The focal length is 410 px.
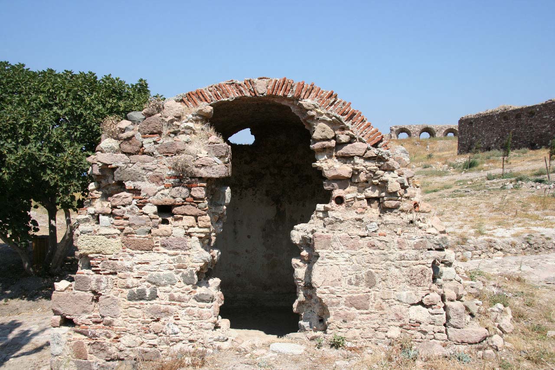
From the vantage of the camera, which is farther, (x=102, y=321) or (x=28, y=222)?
(x=28, y=222)

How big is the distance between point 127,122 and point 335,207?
3090mm

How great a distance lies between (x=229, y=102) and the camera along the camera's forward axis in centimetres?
590

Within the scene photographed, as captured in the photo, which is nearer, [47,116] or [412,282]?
[412,282]

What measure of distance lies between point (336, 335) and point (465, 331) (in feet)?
5.48

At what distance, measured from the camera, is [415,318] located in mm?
5367

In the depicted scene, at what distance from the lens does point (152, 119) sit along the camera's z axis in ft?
18.1

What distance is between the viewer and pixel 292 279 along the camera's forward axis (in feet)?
31.8

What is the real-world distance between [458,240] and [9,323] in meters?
10.4

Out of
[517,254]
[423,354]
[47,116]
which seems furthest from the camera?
[517,254]

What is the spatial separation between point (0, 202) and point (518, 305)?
10.7m

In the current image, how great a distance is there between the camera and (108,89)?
30.0ft

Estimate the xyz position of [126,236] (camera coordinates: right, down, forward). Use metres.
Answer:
(-1.99, 0.67, 5.39)

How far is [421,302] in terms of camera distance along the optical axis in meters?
5.41

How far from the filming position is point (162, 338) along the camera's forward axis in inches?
208

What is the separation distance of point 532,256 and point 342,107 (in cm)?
733

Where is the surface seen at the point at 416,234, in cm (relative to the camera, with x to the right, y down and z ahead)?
(184, 66, 545)

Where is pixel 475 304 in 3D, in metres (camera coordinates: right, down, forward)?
(2.92, 1.76, 6.05)

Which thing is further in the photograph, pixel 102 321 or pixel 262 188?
pixel 262 188

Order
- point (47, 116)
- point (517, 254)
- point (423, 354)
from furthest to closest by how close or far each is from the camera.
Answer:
point (517, 254) → point (47, 116) → point (423, 354)

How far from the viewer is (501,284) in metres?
7.72

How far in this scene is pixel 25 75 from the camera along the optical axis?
8914 mm

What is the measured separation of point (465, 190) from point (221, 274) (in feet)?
35.1
